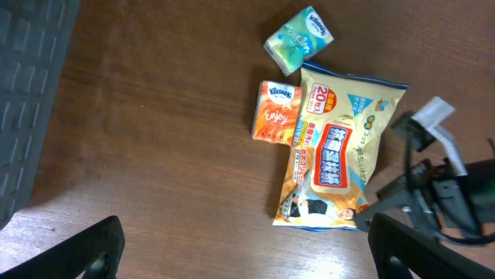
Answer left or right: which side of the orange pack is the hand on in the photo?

left

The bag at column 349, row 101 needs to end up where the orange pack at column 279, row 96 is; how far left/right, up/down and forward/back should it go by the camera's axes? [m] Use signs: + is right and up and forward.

[-0.091, +0.005, -0.011]

